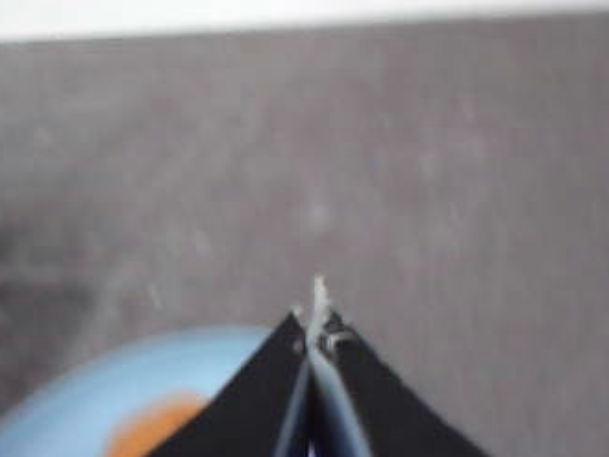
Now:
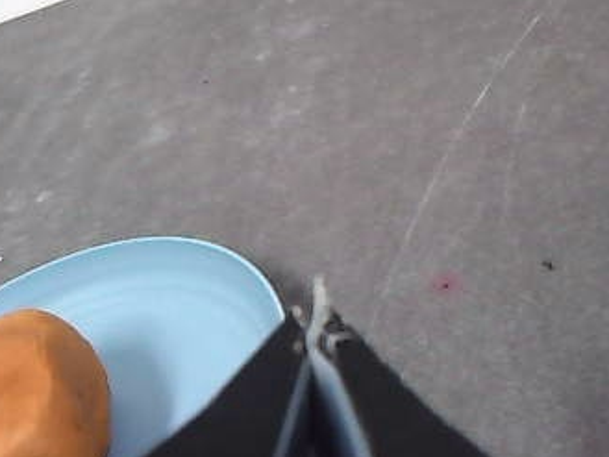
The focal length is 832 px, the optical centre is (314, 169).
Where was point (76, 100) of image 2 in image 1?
[243, 147]
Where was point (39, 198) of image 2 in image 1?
[198, 244]
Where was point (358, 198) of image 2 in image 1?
[504, 360]
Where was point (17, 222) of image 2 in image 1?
[174, 261]
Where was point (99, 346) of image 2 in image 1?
hidden
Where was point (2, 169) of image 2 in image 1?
[166, 197]
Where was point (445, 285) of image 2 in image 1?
out of view
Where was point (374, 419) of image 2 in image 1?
on the gripper
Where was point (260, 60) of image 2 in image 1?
[426, 167]
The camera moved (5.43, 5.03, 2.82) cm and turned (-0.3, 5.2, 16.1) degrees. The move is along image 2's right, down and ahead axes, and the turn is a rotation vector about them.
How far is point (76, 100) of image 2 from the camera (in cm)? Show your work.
In image 1: (243, 147)
Lens distortion: small
Without the rotation = (243, 147) rotated by (0.3, -5.2, -16.1) degrees = (163, 174)
Shift in x = 163 - 76 = 87 px
Pixels from centre = 163 - 314 = -151 px
Depth = (focal length * move right - pixels from centre * move ahead) / shift = (832 * 5.43 - (-151) * 2.82) / 87 = (4517.76 - (-425.82)) / 87 = 4943.58 / 87 = 56.8 cm
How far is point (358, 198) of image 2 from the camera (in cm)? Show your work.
In image 1: (504, 360)
Lens distortion: small
Without the rotation = (504, 360) rotated by (0.3, -5.2, -16.1) degrees = (470, 303)
Shift in x = 470 - 358 = 112 px
Pixels from centre = 470 - 314 = 156 px
Depth = (focal length * move right - pixels from centre * move ahead) / shift = (832 * 5.43 - 156 * 2.82) / 112 = (4517.76 - 439.92) / 112 = 4077.84 / 112 = 36.4 cm
